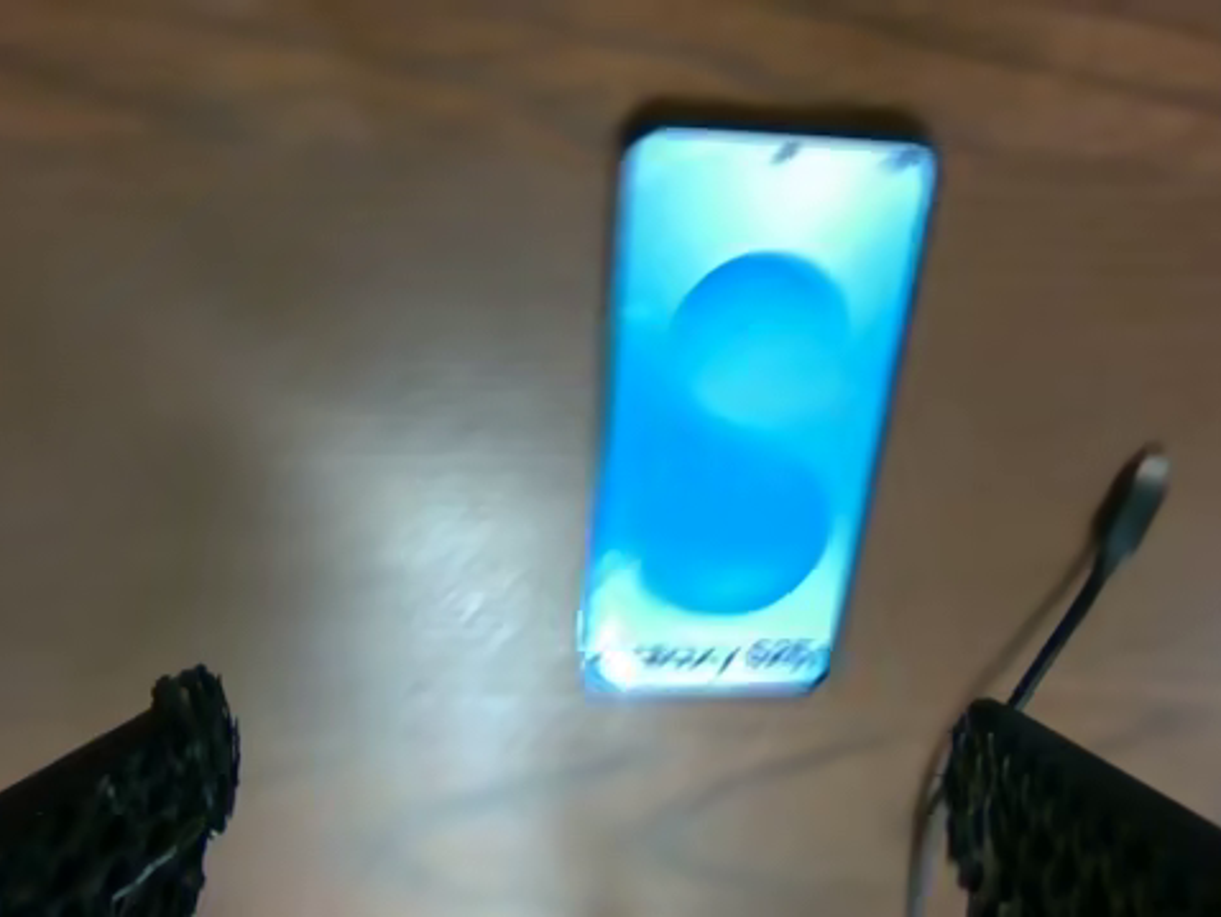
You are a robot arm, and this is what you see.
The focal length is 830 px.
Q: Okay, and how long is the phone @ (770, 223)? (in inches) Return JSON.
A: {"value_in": 6.3}
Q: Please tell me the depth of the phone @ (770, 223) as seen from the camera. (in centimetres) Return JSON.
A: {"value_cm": 19.3}
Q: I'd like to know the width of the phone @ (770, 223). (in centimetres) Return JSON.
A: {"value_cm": 7.3}
